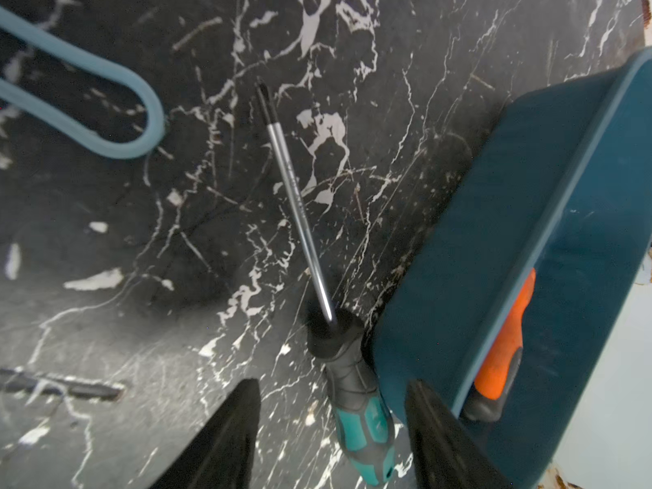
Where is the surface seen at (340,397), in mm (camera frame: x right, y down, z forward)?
(7, 70, 134)

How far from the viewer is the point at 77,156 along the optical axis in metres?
0.087

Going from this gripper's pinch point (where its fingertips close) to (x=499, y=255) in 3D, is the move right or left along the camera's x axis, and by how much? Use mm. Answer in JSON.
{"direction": "right", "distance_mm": 77}

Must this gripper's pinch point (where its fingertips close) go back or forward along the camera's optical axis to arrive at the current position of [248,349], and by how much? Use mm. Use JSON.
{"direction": "forward", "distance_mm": 33}

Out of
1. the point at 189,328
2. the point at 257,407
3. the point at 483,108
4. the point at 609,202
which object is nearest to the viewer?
the point at 257,407

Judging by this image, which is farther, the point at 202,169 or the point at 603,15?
the point at 603,15

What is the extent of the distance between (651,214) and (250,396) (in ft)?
1.037

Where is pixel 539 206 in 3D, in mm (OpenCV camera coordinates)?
(98, -16, 121)

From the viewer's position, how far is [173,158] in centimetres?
9.9

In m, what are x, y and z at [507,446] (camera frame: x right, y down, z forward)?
(0.133, 0.138, 0.197)

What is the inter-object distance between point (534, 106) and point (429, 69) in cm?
7.3

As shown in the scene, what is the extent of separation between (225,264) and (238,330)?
30 millimetres

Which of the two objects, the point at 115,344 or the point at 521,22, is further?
the point at 521,22

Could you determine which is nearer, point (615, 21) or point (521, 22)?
point (521, 22)

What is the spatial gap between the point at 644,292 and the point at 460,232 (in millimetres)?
596

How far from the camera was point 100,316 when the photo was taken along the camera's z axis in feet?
0.325

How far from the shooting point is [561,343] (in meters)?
0.212

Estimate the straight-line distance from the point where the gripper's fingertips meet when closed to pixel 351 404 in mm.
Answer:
45

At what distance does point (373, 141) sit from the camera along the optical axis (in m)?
0.139

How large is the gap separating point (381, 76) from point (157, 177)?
10.9 centimetres

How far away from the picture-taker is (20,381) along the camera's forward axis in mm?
93

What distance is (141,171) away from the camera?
9.6 centimetres

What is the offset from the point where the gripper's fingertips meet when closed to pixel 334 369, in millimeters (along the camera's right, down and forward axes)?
(1, 6, 34)

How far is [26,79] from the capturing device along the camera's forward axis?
7.8cm

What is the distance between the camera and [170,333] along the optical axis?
111 mm

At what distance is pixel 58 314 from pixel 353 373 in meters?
0.115

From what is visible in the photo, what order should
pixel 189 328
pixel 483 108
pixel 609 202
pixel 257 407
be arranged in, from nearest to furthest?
pixel 257 407 → pixel 189 328 → pixel 483 108 → pixel 609 202
